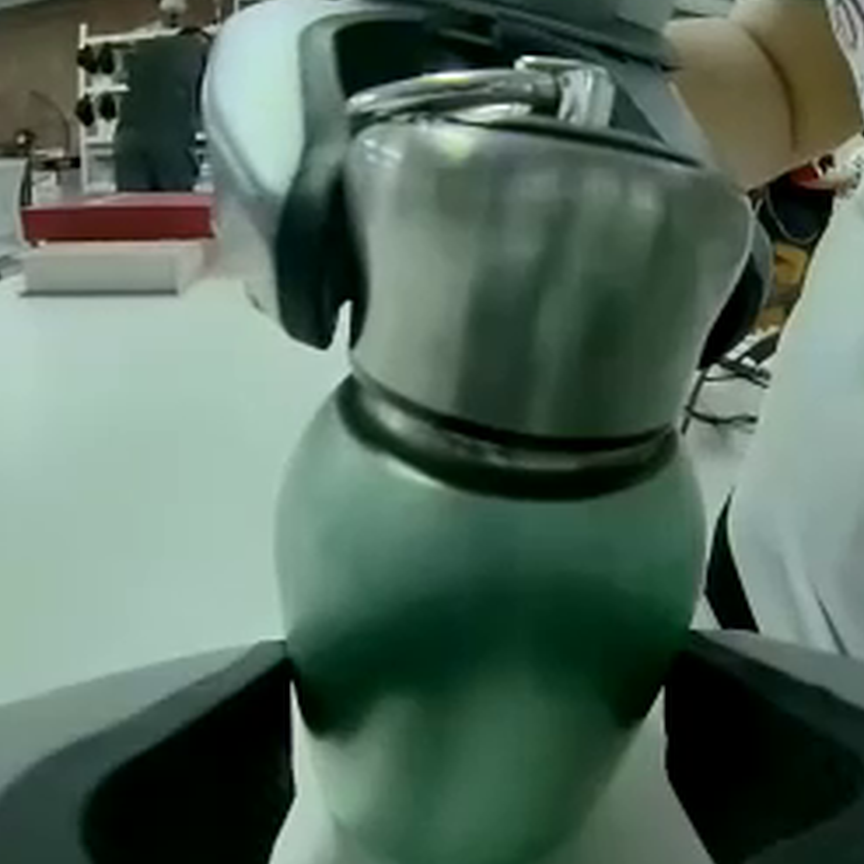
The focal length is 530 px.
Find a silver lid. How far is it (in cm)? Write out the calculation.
Position in the image: (550, 271)
Opposite edges: (522, 433), (557, 124)
Size in pixels = sqrt((557 - 522)**2 + (433 - 124)**2) = 311 px
Real size ~ 4.0 cm
Depth = focal length * real size / size in pixels = 530 * 4.0 / 311 = 6.8 cm
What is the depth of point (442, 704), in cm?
8.2
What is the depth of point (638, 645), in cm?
8.4
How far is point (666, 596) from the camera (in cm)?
8.4
